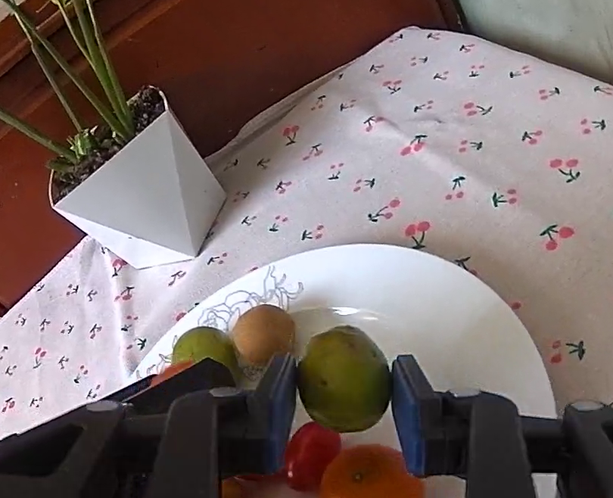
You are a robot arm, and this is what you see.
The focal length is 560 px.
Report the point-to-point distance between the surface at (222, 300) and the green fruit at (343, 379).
149 millimetres

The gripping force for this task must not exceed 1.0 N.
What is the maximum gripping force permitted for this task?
The maximum permitted gripping force is 1.0 N.

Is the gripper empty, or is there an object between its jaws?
An object is between its jaws.

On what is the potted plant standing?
The potted plant is standing on the cloth with the printed pattern.

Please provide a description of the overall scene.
A gripper with dark jaws is positioned over a white plate holding several round items in green, brown, red and orange. The plate rests on a pale tablecloth printed with small cherries. A plant in a white faceted pot stands farther back, near a brown surface.

